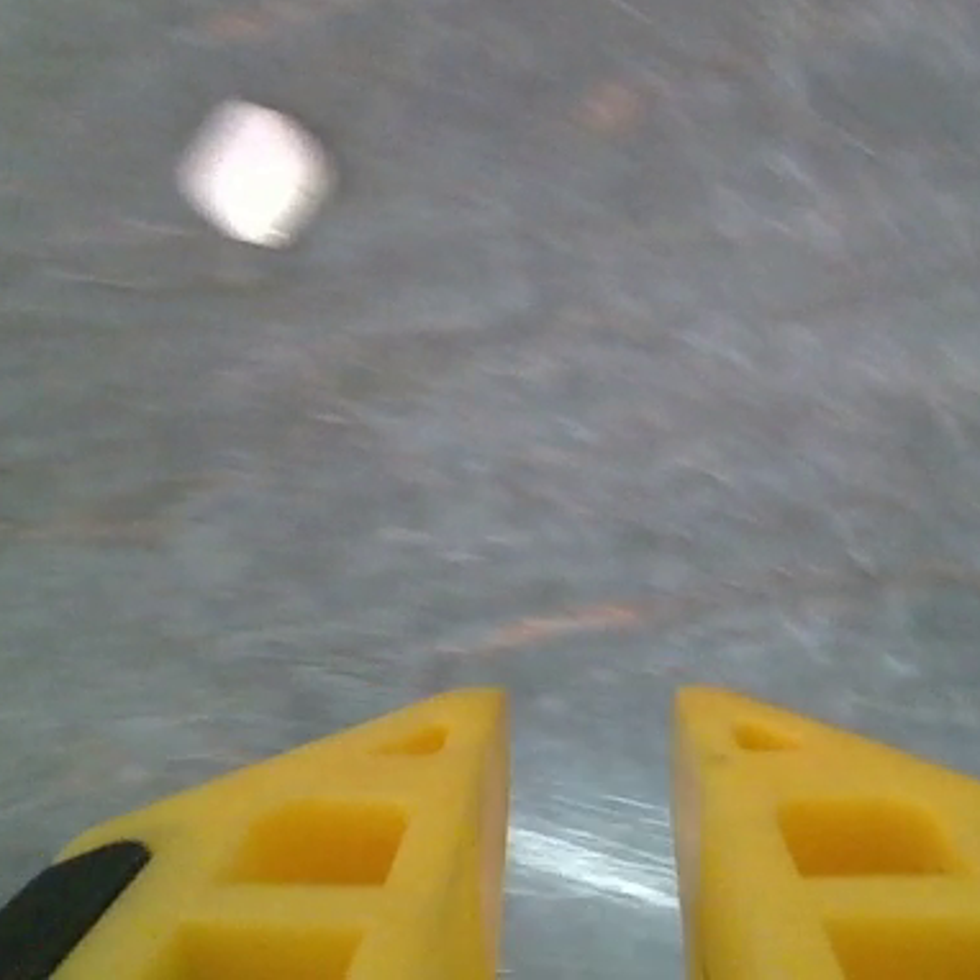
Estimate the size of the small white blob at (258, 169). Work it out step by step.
Actual size ≈ 4.8 cm
Edges: (216, 225), (293, 123)
Size in pixels = sqrt((293 - 216)^2 + (225 - 123)^2) = 128 px
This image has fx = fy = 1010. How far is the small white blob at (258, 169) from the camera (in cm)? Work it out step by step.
Depth = focal length * actual size / size in pixels = 1010 * 4.8 / 128 = 37.9 cm
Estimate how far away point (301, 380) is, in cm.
37.2
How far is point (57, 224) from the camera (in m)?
0.420
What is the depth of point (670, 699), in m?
0.316
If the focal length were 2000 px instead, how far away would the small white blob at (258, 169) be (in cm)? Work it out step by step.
Depth = focal length * actual size / size in pixels = 2000 * 4.8 / 128 = 75.0 cm
